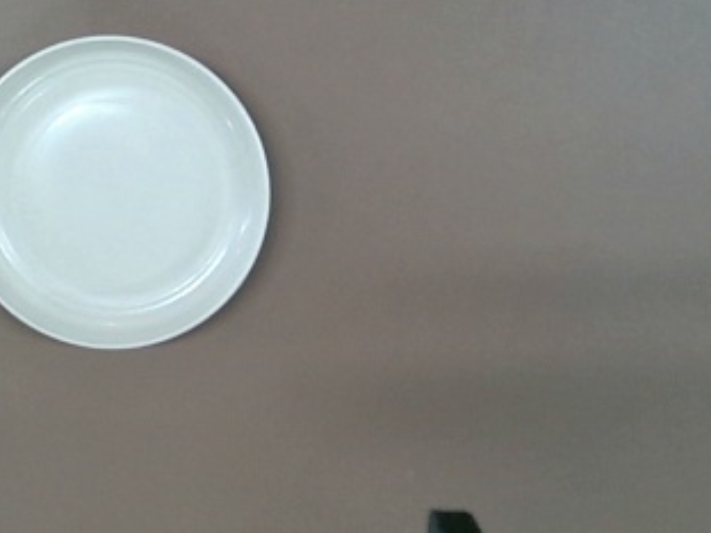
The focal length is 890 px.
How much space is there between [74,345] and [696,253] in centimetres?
42.8

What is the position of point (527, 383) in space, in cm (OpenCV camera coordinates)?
(11.6, 8.0, 63.7)

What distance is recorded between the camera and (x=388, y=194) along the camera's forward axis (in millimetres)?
593

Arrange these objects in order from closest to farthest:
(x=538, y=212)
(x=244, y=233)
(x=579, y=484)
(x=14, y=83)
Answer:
(x=14, y=83), (x=244, y=233), (x=538, y=212), (x=579, y=484)

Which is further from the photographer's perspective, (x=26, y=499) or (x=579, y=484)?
(x=579, y=484)

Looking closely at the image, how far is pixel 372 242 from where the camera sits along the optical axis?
0.598 meters

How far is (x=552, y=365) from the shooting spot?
25.08 inches

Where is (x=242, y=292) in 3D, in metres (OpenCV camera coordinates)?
(-0.076, 0.017, 0.590)

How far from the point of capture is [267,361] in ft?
1.978

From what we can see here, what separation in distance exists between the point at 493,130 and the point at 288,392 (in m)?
0.223

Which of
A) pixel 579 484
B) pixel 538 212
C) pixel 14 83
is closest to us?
pixel 14 83

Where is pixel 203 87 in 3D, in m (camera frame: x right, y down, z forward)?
(-0.096, -0.113, 0.546)

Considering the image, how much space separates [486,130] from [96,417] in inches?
12.82

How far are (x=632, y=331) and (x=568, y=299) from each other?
0.169ft

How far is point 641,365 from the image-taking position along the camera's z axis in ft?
2.125

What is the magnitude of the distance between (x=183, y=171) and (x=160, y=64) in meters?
0.070

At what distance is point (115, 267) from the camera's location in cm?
56.7

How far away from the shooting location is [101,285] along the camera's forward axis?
22.36 inches

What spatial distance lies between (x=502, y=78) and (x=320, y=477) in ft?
0.978

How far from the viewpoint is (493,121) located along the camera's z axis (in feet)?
1.952

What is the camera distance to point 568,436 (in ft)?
2.132

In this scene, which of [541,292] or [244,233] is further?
[541,292]
